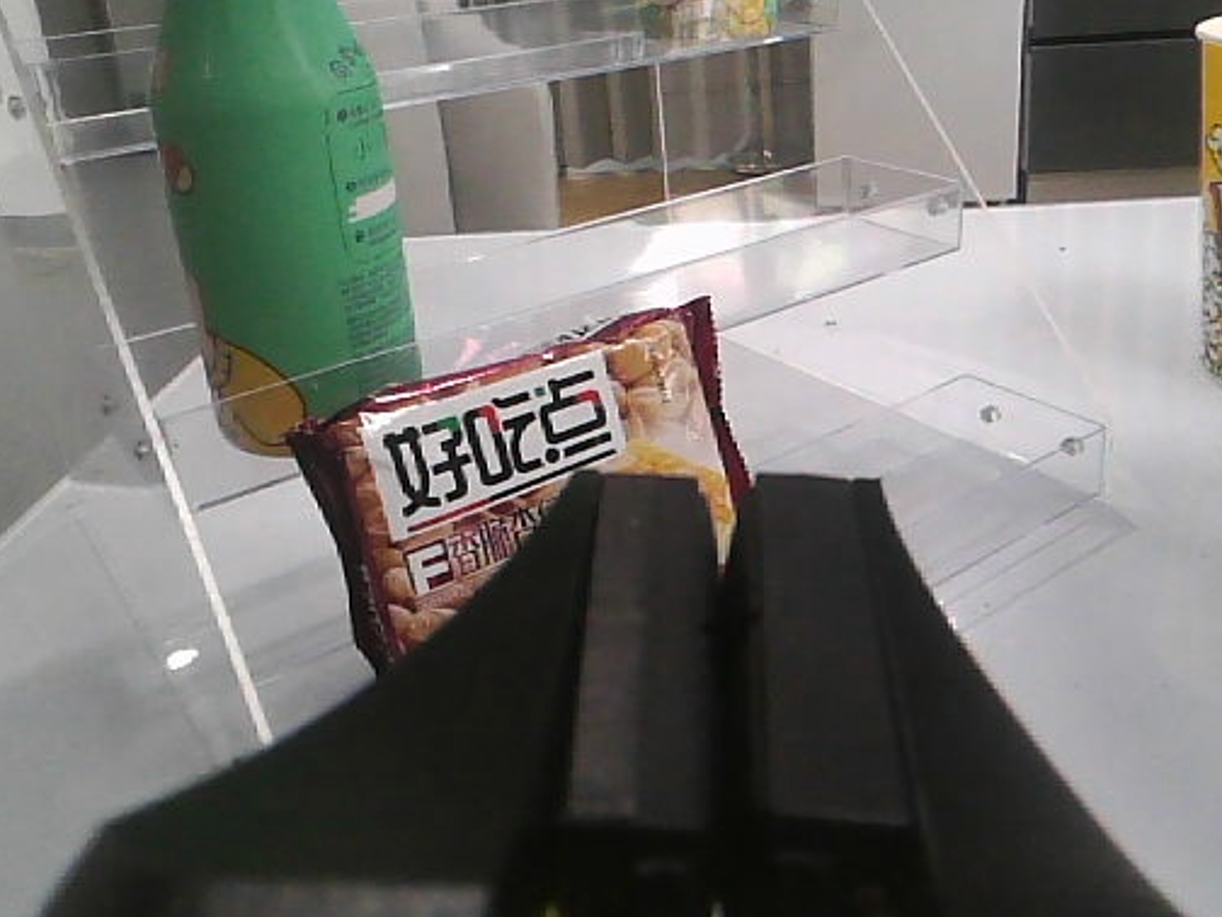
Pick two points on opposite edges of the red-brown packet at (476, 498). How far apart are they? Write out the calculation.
Actual size: about 13.1 cm
Edges: (338, 543), (723, 419)
Size in pixels = sqrt((723 - 338)^2 + (543 - 419)^2) = 404 px
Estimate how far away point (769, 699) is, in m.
0.080
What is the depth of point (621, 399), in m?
0.380
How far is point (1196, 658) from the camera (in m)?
0.411
